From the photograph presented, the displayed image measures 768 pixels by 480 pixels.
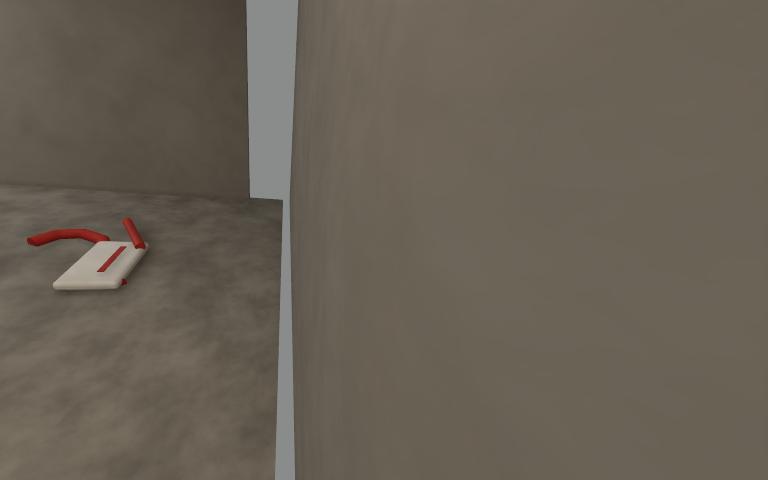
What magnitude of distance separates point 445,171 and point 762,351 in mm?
133

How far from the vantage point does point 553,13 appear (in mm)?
103

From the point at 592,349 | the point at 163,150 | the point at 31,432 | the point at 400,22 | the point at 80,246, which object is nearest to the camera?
the point at 592,349

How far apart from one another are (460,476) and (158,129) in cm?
401.9

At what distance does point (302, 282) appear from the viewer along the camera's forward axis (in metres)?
1.212

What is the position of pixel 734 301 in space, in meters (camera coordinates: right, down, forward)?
(0.070, 0.012, 0.060)

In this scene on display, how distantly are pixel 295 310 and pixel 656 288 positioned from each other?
172.0 centimetres

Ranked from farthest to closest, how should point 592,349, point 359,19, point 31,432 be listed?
point 31,432 → point 359,19 → point 592,349

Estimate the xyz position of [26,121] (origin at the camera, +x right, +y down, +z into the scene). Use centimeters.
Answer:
(-335.6, -111.2, 281.9)

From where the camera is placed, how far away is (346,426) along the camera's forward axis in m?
0.384

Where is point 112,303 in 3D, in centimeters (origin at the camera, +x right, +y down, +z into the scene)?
(-173.3, 40.5, 191.7)

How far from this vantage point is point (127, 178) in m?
3.257

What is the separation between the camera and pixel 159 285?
7.006 feet

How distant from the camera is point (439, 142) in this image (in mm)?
177

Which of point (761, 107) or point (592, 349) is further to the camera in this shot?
point (592, 349)

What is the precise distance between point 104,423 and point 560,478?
192.0 centimetres

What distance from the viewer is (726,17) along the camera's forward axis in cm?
6.3

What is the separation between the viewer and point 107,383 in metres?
1.473

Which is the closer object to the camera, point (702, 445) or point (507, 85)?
point (702, 445)

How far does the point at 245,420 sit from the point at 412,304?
5.345 ft

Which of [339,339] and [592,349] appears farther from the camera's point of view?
[339,339]

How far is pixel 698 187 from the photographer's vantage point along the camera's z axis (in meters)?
0.066

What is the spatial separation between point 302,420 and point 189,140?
3343 mm
